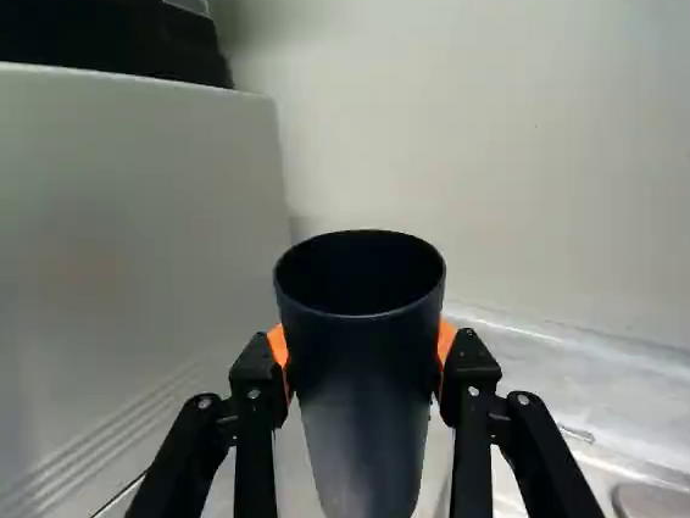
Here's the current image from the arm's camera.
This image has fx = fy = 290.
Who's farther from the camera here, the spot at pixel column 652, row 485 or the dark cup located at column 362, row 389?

Farther: the spot at pixel column 652, row 485

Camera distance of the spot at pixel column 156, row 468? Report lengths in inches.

About 3.8 inches from the camera.

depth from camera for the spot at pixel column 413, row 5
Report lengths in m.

Looks like 0.271 metres.

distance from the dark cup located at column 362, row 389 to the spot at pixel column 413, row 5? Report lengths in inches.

Looks like 13.1 inches.

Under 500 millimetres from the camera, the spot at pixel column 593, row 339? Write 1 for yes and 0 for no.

1

